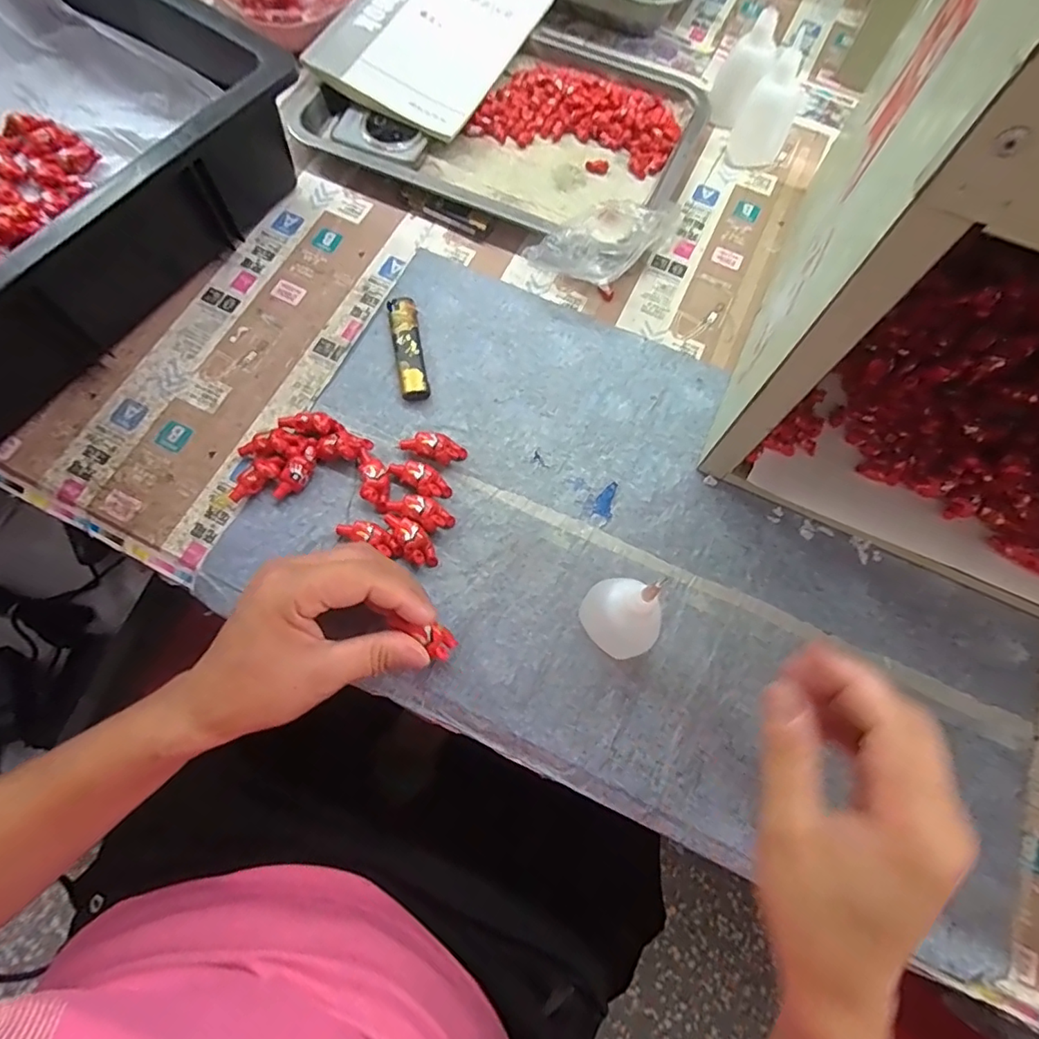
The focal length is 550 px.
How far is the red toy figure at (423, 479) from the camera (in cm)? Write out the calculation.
Edges: (388, 466), (452, 490)
True span ≈ 4.5 cm
Span in pixels = √((452 − 388)² + (490 − 466)²) = 68 px
Depth = focal length × true span / span in pixels = 550 × 4.5 / 68 = 36.4 cm
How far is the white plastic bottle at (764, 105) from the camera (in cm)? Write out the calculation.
Edges: (797, 41), (743, 168)
True span ≈ 11.2 cm
Span in pixels = √((797 − 743)² + (168 − 41)²) = 138 px
Depth = focal length × true span / span in pixels = 550 × 11.2 / 138 = 44.6 cm
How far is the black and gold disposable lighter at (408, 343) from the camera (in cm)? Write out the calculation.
Edges: (399, 297), (416, 401)
True span ≈ 7.6 cm
Span in pixels = √((416 − 399)² + (401 − 297)²) = 105 px
Depth = focal length × true span / span in pixels = 550 × 7.6 / 105 = 39.8 cm
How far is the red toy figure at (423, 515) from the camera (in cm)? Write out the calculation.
Edges: (391, 500), (454, 526)
True span ≈ 4.4 cm
Span in pixels = √((454 − 391)² + (526 − 500)²) = 68 px
Depth = focal length × true span / span in pixels = 550 × 4.4 / 68 = 35.6 cm
